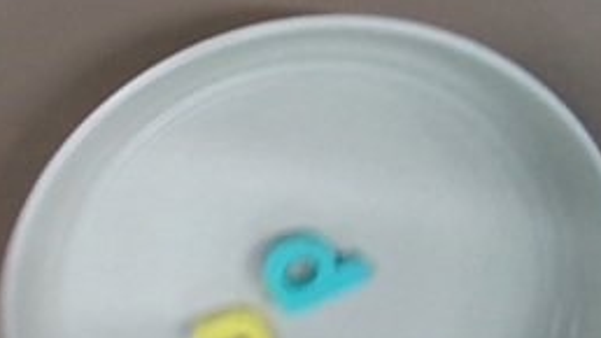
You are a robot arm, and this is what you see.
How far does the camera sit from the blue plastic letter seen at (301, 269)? Approximately 29.7 cm.
